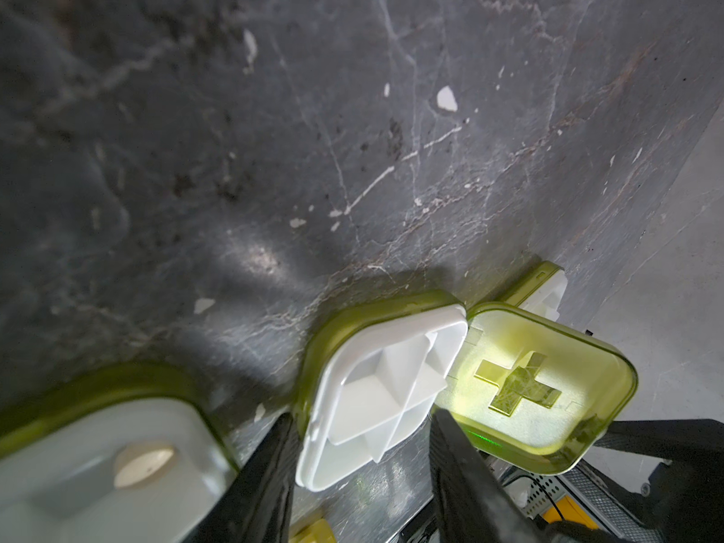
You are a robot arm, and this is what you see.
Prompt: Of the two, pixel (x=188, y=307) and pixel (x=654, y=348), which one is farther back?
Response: Pixel (x=654, y=348).

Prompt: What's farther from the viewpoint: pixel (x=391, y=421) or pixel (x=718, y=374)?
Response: Pixel (x=718, y=374).

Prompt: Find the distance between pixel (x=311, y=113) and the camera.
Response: 6.0 cm.

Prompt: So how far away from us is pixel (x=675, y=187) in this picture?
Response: 36.0 cm.

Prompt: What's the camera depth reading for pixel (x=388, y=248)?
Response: 9.5 cm.

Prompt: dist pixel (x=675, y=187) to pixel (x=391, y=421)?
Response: 47.0 cm.

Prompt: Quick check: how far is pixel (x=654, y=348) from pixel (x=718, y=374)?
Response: 6.3 cm.

